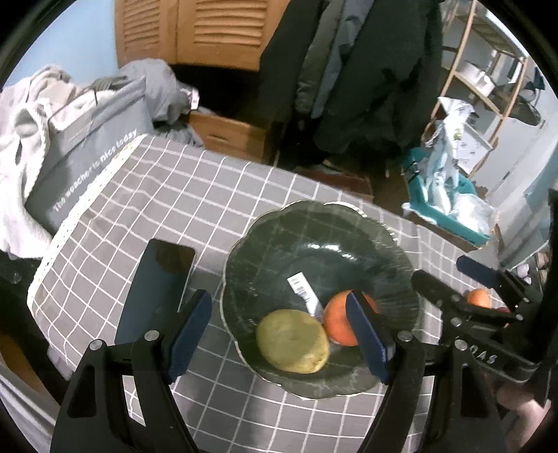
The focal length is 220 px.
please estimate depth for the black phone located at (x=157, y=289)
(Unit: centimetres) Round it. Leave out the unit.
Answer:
23
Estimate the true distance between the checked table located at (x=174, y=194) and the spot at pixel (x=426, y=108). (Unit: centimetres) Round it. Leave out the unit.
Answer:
62
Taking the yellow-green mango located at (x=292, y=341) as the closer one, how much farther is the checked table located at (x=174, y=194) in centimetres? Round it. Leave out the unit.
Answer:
13
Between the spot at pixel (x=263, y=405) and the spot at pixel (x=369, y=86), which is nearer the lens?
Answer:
spot at pixel (x=263, y=405)
